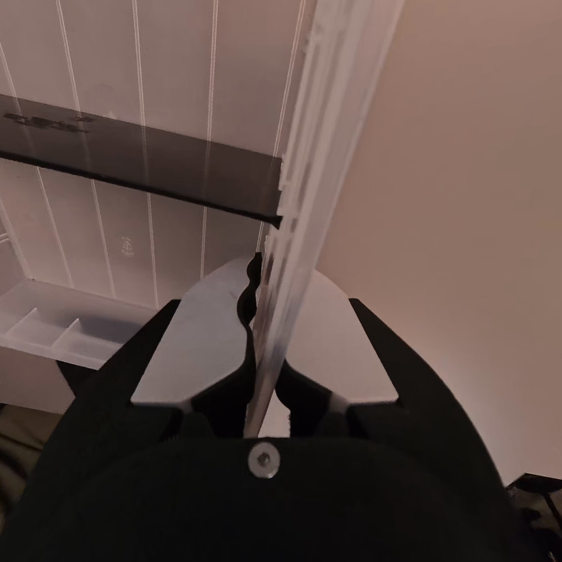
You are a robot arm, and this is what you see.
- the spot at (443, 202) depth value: 14.4 cm
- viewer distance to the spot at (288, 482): 4.9 cm
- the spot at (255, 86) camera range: 12.0 cm
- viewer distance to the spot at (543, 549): 172.1 cm
